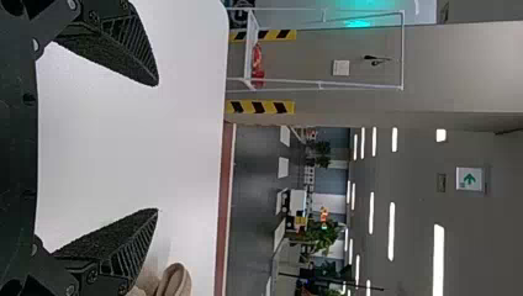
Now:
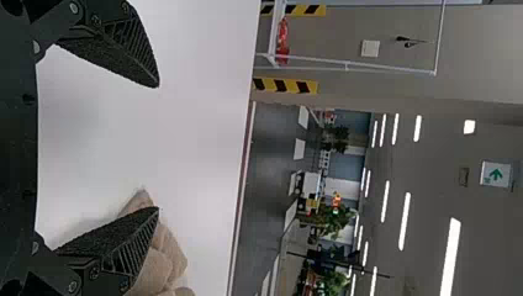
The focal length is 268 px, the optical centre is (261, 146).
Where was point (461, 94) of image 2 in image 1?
[429, 106]
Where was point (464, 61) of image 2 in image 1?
[427, 75]
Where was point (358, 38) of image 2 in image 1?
[329, 59]
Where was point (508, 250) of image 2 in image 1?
[490, 252]
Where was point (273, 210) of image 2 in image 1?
[261, 230]
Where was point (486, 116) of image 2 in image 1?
[453, 125]
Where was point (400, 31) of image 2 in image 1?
[366, 51]
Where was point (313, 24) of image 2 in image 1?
[286, 47]
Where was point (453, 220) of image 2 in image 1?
[436, 226]
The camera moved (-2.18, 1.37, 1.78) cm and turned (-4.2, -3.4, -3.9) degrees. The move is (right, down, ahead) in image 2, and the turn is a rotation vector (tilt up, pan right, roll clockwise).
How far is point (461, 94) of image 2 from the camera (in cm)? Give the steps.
In image 1: (429, 106)
Lens distortion: small
Corrected for the turn = (429, 106) rotated by (4.2, 3.4, 3.9) degrees = (458, 96)
Disparity in x = 458 − 461 = -3 px, too small to triangulate
Estimated depth ≈ 186.2 cm
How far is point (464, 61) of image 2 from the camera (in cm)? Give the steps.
In image 1: (427, 75)
Lens distortion: small
Corrected for the turn = (427, 75) rotated by (4.2, 3.4, 3.9) degrees = (459, 63)
Disparity in x = 459 − 464 = -5 px, too small to triangulate
Estimated depth ≈ 186.9 cm
